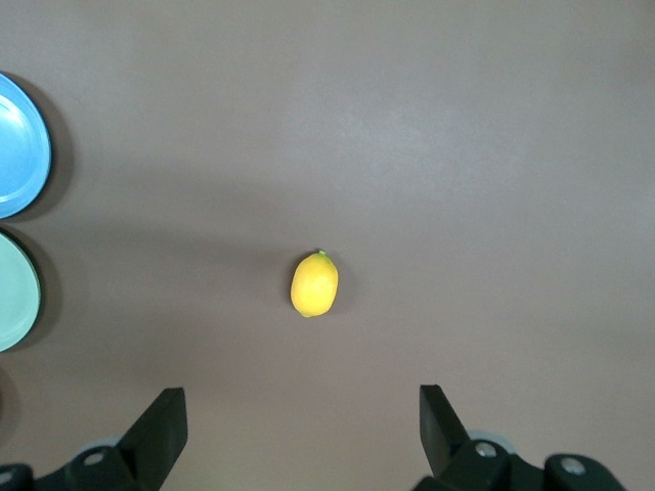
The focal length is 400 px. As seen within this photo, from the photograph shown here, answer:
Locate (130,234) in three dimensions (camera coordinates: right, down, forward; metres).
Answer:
(-0.279, -0.017, 0.551)

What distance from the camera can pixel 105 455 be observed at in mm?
104

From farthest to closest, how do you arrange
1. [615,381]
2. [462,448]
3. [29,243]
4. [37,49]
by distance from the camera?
[615,381], [29,243], [37,49], [462,448]

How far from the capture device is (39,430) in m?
0.61

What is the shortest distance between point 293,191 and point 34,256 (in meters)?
0.38

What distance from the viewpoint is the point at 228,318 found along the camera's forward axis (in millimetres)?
581

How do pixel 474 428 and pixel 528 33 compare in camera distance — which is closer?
pixel 528 33

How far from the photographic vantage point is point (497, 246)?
56.8 cm

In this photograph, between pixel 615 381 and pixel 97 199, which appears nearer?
pixel 97 199

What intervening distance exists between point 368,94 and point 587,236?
0.38m

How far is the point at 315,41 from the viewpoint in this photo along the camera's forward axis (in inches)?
19.88

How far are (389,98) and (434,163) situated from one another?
0.346ft

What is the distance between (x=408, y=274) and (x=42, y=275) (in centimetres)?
52.5

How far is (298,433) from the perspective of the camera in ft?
2.05

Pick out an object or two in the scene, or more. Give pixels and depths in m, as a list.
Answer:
- table (304,414): 0.617 m

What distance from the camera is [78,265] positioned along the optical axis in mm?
558

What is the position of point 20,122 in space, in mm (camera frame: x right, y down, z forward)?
(-397, -161, 504)

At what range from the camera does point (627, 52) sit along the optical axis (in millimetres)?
516
